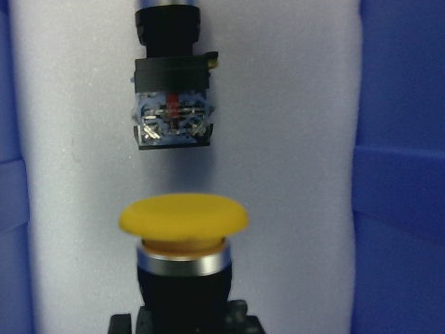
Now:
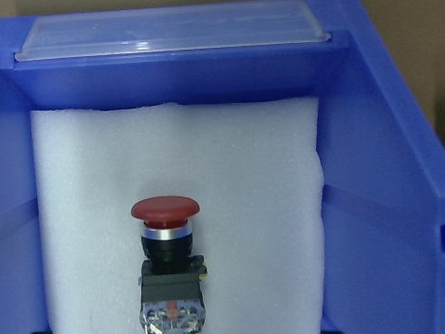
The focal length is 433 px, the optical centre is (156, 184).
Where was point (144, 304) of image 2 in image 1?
[138, 96]
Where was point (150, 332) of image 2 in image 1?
[145, 137]
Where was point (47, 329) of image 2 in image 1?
[18, 155]
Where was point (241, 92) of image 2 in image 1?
out of view
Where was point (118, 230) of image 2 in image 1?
[107, 30]
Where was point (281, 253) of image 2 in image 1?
[308, 60]
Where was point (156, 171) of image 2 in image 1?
out of view
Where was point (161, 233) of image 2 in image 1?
out of view
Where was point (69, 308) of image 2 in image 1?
[46, 130]
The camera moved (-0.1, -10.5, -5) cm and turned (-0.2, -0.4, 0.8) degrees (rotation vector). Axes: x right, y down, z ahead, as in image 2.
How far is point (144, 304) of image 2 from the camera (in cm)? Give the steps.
Same point in image 1: (138, 96)
Lens distortion: small
Corrected for the turn = (138, 96) rotated by (0.2, 0.4, -0.8) degrees = (140, 95)
Parallax in y = 95 - 304 = -209 px
Pixels from centre = 95 - 184 = -89 px
Depth = (focal length * move down - pixels from centre * move ahead) / parallax = (433 * (-10.5) - (-89) * (-5)) / (-209) = (-4546.5 - 445) / (-209) = -4991.5 / (-209) = 23.9 cm
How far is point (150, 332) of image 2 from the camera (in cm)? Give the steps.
Same point in image 1: (145, 137)
Lens distortion: small
Corrected for the turn = (145, 137) rotated by (0.2, 0.4, -0.8) degrees = (147, 136)
Parallax in y = 136 - 332 = -196 px
Pixels from centre = 136 - 184 = -48 px
Depth = (focal length * move down - pixels from centre * move ahead) / parallax = (433 * (-10.5) - (-48) * (-5)) / (-196) = (-4546.5 - 240) / (-196) = -4786.5 / (-196) = 24.4 cm
